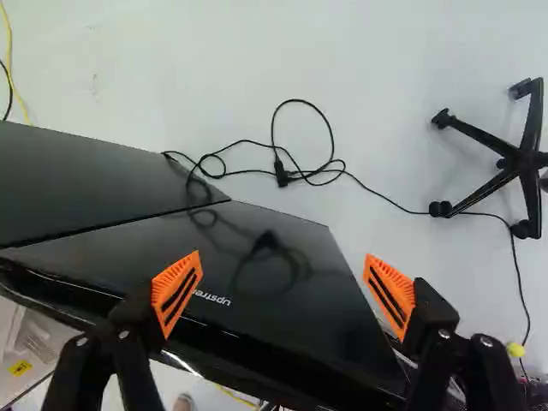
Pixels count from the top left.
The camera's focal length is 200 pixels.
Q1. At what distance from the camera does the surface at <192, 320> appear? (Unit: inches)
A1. I'd estimate 7.8in.

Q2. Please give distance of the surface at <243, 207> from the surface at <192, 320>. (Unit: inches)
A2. About 25.8in.

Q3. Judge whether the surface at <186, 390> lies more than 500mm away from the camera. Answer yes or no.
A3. Yes.

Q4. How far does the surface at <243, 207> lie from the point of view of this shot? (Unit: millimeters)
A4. That's 835mm.

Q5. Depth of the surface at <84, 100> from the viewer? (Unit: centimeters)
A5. That's 101.5cm.

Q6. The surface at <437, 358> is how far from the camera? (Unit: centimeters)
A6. Looks like 9.2cm.

